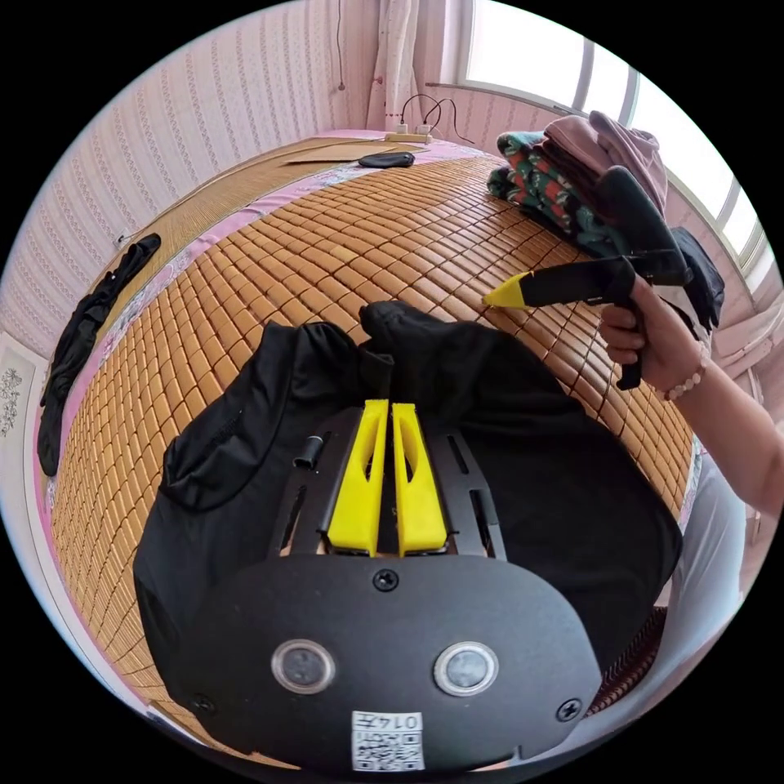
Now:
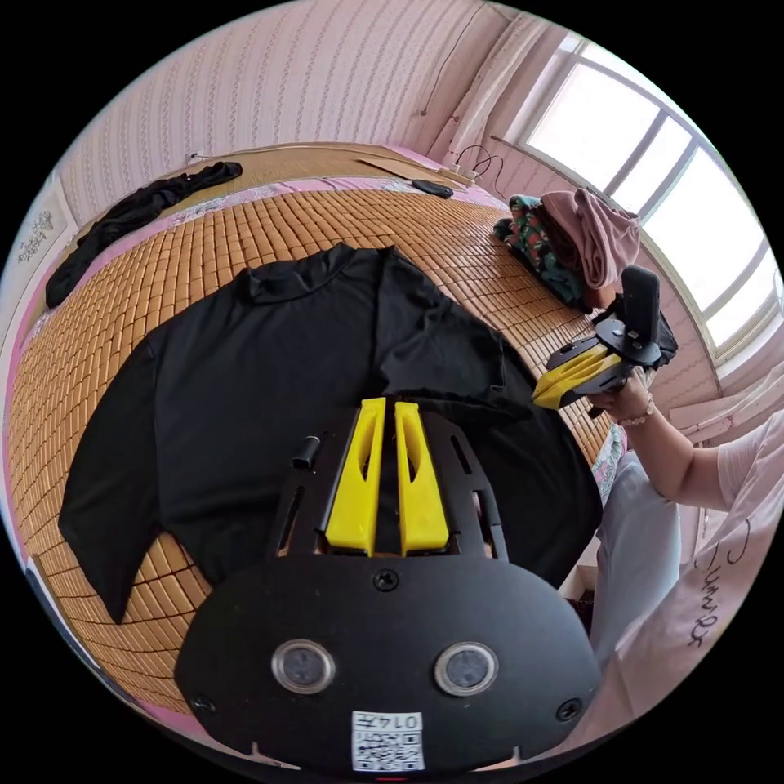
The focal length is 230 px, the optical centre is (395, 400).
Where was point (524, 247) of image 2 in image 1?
[541, 203]
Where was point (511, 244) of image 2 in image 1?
[520, 202]
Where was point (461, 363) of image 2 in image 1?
[533, 501]
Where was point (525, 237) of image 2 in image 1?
[538, 189]
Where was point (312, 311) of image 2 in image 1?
[277, 501]
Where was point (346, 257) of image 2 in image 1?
[291, 356]
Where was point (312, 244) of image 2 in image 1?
[240, 341]
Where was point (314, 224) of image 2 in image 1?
[238, 295]
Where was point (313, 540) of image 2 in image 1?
on the gripper
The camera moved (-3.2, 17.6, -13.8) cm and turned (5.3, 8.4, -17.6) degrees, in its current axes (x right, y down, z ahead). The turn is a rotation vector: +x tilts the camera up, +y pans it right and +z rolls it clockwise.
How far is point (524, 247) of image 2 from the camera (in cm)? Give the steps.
In image 1: (541, 203)
Lens distortion: too large to triangulate
Depth by eye ≈ 51.3 cm
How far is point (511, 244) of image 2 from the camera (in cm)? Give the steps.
In image 1: (520, 202)
Lens distortion: too large to triangulate
Depth by eye ≈ 54.5 cm
